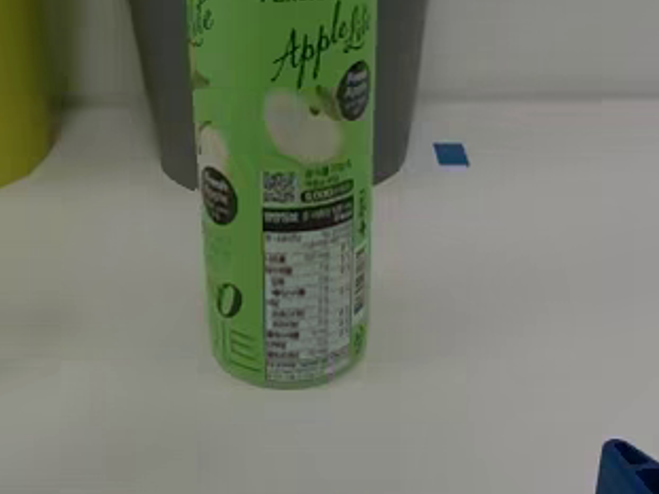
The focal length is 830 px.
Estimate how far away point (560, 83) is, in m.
0.63
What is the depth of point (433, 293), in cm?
38.8
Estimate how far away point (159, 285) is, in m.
0.40
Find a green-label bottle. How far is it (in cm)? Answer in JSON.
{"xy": [280, 3], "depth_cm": 25.4}
